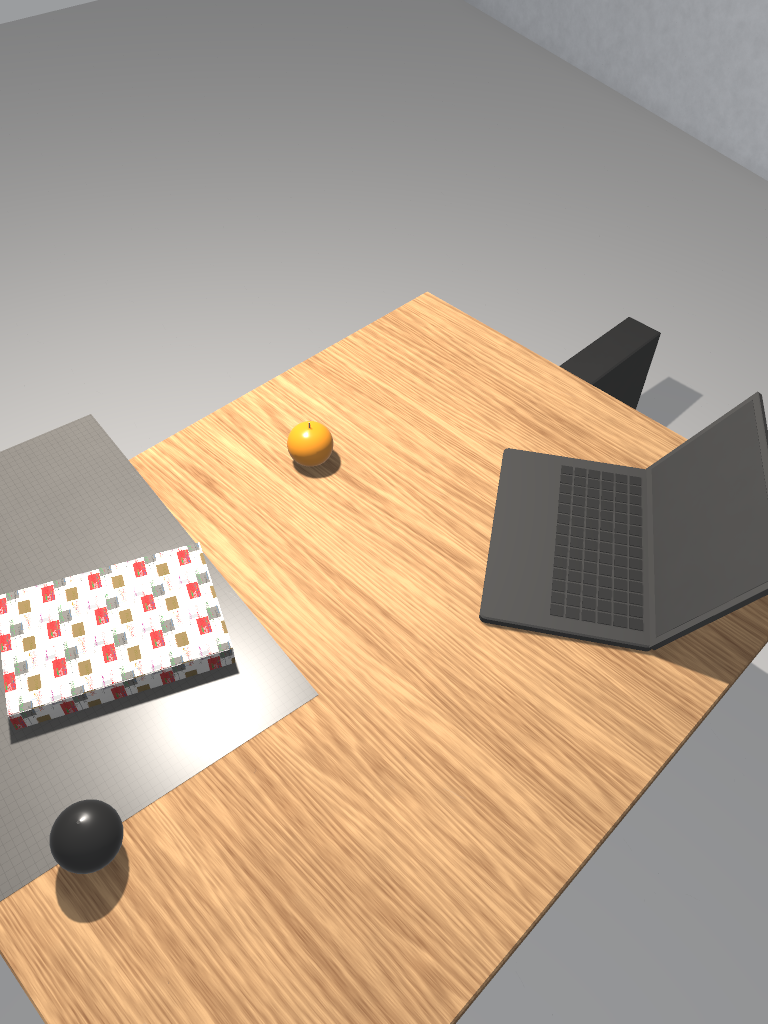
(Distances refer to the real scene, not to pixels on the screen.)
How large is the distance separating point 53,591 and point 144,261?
7.957 feet

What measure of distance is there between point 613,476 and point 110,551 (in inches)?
27.08

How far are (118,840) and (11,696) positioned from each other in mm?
215

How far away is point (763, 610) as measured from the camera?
1.047m

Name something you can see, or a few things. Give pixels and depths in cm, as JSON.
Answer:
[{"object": "book", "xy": [109, 634], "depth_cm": 96.0}, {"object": "laptop", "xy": [632, 538], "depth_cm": 110.4}]

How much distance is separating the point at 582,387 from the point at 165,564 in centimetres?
70.5

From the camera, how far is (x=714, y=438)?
3.584 ft

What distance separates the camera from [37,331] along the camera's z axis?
2830 mm

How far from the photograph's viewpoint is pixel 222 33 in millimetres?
4724

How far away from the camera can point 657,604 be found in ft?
3.344

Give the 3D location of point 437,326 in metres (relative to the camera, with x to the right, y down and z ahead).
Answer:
(0.091, -0.315, 1.429)

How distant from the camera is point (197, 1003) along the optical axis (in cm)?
74.2

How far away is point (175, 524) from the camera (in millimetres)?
1114

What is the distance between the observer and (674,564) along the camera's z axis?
3.381ft

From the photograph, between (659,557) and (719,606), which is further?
(659,557)

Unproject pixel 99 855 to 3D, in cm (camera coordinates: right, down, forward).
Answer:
(-26.3, 31.8, 77.8)

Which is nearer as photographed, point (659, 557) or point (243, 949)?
point (243, 949)

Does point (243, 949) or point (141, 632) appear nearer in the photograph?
point (243, 949)
